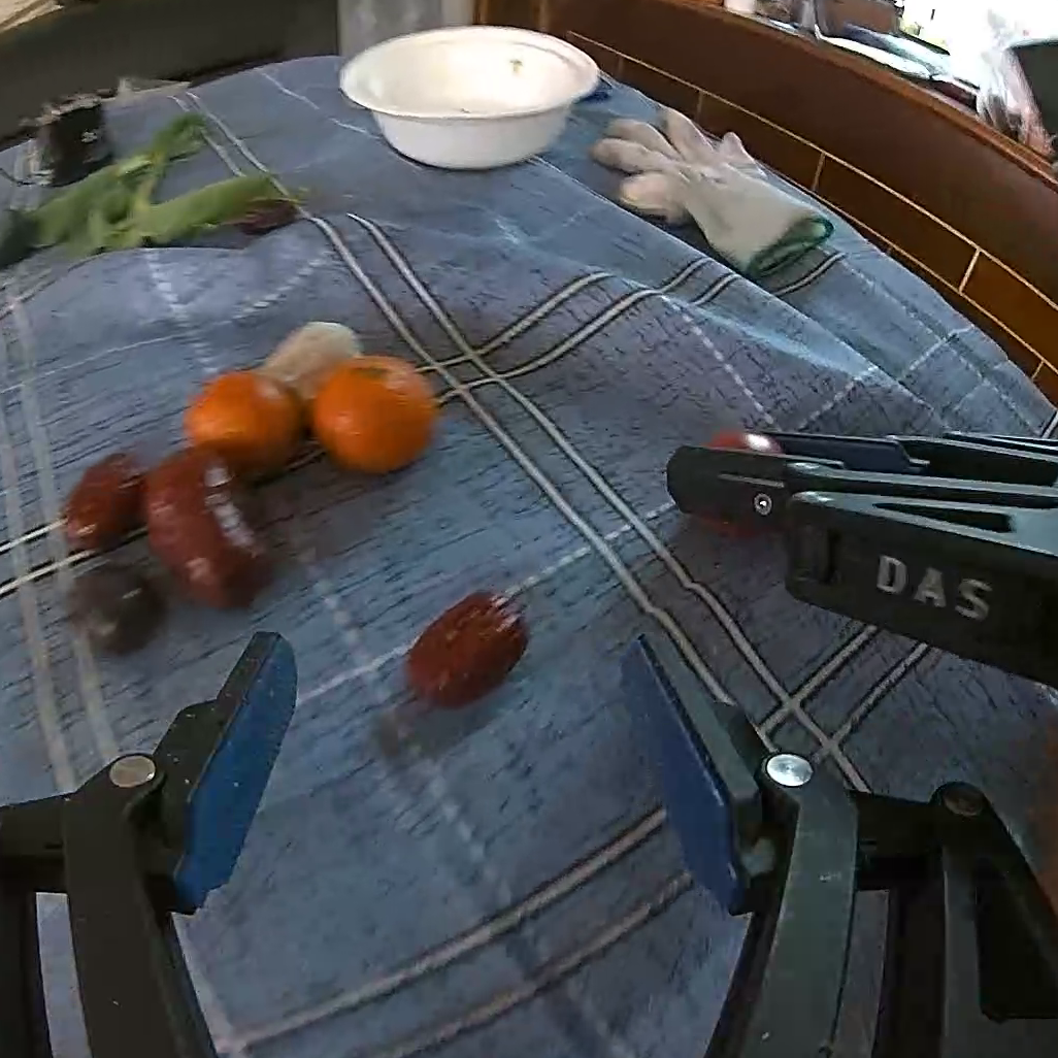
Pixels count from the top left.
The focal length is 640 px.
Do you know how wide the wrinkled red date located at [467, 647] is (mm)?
21 mm

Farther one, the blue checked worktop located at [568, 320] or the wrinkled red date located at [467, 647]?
the blue checked worktop

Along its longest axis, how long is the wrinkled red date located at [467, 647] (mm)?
31 mm

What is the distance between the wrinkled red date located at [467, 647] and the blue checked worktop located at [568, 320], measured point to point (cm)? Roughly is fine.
13 cm

